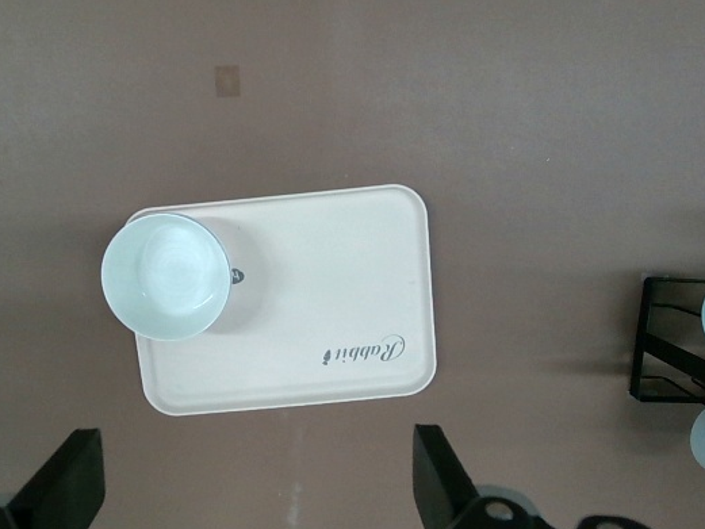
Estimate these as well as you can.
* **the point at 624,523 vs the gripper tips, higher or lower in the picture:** lower
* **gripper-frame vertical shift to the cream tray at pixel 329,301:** down 0.035 meters
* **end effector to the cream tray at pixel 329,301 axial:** 0.374 meters
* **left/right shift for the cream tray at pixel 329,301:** right 0.046 meters
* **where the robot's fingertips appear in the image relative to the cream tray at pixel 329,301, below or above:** below
